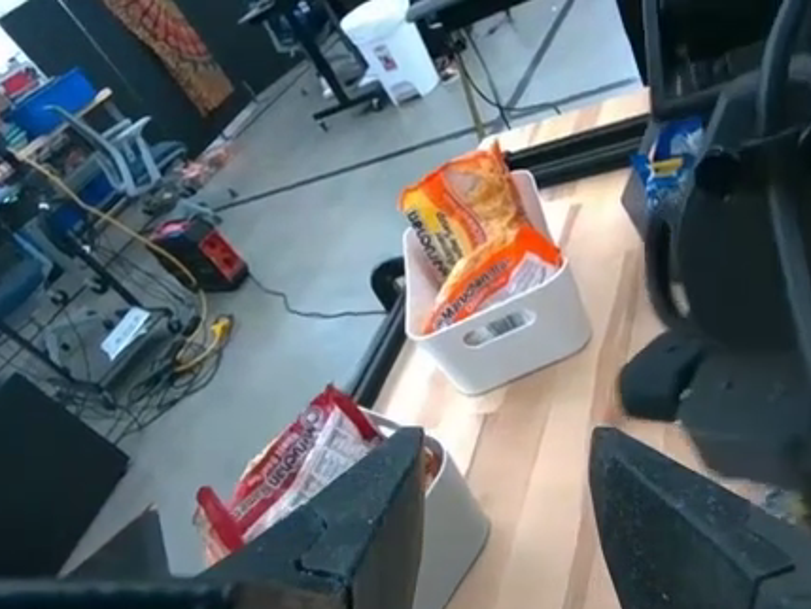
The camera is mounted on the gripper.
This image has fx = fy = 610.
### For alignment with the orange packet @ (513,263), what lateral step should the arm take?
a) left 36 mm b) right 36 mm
b

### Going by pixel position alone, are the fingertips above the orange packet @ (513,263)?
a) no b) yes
a

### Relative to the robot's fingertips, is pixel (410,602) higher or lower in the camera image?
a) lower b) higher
a

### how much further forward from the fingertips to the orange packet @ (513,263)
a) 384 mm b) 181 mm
a

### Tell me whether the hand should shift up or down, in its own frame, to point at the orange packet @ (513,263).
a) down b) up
a

